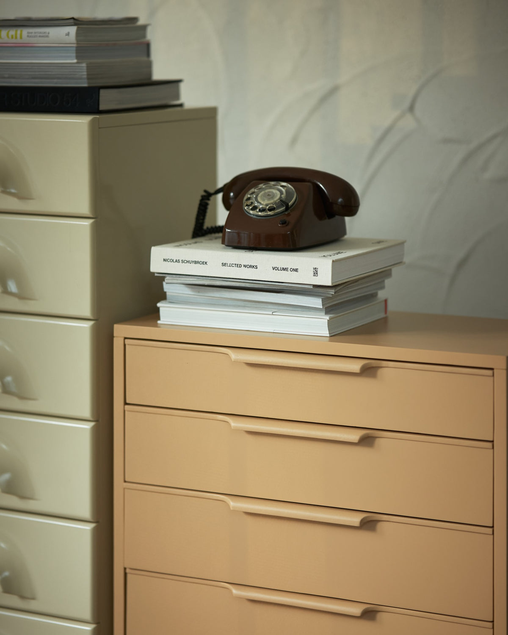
**State how much farther from the camera point <447, 65> is than the drawer front at <310, 464>. In metres, please.**
around 0.35 m

**Estimate the distance that separates the drawer front at <310, 464> and the dresser drawer at <311, 388>. In metres, please.**
around 0.11 m

**Next, the distance between the coiled phone cord at <202, 215> and point <168, 335>. In metres, please.**
around 0.24 m

**How far does the dresser drawer at <311, 388> lie from the point of view of this shot, in metres?**
around 1.73 m

**What's the depth to the coiled phone cord at <202, 215>, in metres?**
around 1.94 m

**What distance is there between point <436, 90> and point <447, 65>, in metres?**
around 0.05 m

**Quick one: point <436, 90> nearer the lens than point <168, 335>?**
no

